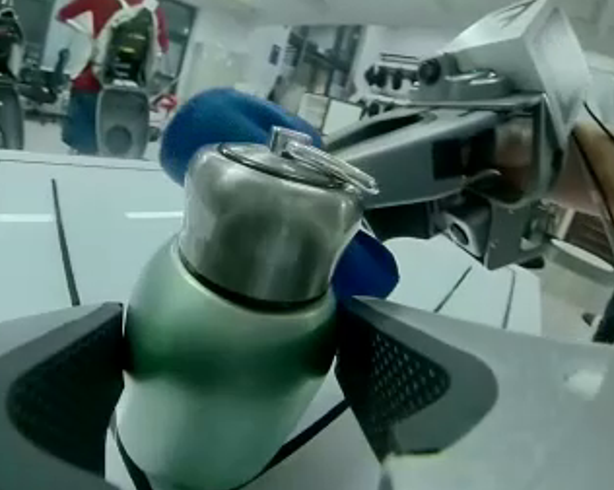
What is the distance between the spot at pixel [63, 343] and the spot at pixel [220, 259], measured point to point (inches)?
As the crow flies, the spot at pixel [63, 343] to the spot at pixel [220, 259] is 2.2 in.
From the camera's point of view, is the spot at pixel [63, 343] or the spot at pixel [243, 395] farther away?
From the camera's viewpoint, the farther of the spot at pixel [243, 395] and the spot at pixel [63, 343] is the spot at pixel [243, 395].
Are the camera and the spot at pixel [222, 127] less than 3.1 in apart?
No
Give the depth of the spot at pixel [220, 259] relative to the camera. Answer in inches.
The distance from the camera to the spot at pixel [220, 259] comes out to 3.2 in.
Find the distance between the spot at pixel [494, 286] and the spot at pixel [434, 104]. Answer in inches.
Between the spot at pixel [494, 286] and the spot at pixel [434, 104], the distance is 14.8 in.
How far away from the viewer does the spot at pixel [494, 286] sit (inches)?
Looking through the camera, the spot at pixel [494, 286] is about 17.7 in away.
